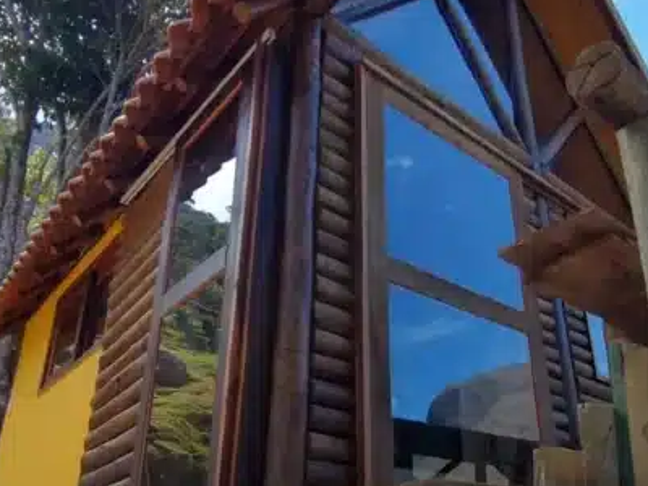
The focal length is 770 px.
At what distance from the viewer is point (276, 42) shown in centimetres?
566

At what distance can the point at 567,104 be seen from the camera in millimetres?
9439

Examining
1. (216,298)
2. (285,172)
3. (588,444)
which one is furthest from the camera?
(216,298)

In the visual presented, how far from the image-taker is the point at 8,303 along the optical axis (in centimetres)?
975

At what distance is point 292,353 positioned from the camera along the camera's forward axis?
449 cm

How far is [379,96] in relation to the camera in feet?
20.0

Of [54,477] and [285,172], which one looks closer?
[285,172]

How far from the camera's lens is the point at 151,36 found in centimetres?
1674

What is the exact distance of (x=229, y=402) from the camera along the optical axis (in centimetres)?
435

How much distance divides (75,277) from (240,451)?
17.7 feet

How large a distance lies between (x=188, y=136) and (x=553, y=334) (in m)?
3.58

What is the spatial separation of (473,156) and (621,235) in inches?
136

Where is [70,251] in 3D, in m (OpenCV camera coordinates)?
(-2.68, 0.12, 8.63)

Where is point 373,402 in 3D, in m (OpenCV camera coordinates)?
(0.30, 0.96, 4.58)

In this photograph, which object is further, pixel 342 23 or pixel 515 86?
pixel 515 86

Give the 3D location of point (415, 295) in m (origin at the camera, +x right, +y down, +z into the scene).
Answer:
(0.66, 0.38, 5.51)

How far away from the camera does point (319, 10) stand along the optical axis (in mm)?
5718

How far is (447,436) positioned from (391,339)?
995 mm

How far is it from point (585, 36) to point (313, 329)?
649cm

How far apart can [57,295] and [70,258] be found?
0.84 m

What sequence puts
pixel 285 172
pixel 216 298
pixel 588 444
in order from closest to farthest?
pixel 588 444, pixel 285 172, pixel 216 298

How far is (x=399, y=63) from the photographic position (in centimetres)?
672

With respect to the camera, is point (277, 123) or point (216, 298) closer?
point (277, 123)
